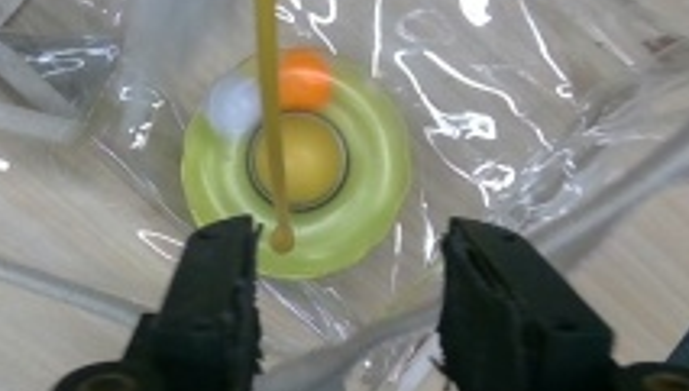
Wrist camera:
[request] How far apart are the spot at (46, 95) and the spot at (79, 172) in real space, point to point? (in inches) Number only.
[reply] 1.4
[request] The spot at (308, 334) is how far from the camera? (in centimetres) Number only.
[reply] 31.8
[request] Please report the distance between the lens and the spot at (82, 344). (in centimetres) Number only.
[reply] 29.6
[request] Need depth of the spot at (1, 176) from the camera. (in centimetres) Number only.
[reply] 28.7
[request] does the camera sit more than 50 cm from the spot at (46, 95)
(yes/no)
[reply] No
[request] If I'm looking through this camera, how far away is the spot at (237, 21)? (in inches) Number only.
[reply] 12.1
